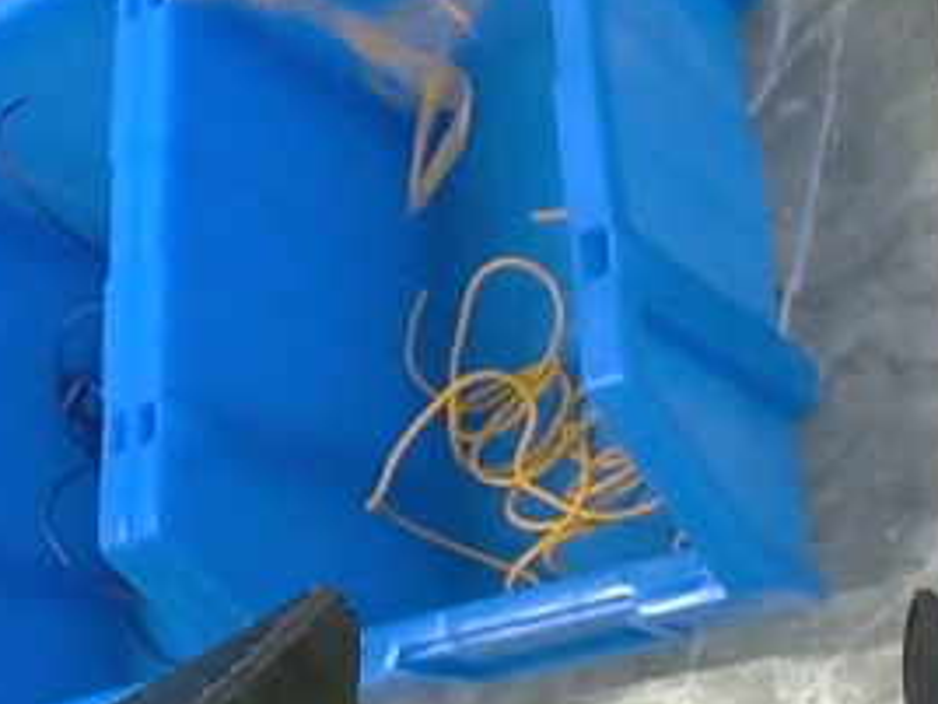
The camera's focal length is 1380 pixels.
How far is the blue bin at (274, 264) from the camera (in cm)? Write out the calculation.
Physical size ≈ 17.9 cm
Edges: (118, 225), (752, 135)
Apparent size = √((752 - 118)² + (225 - 135)²) = 640 px
Distance = focal length × physical size / apparent size = 1380 × 17.9 / 640 = 38.6 cm
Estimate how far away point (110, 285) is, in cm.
37.6
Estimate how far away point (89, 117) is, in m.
0.49
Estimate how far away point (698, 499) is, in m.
0.30
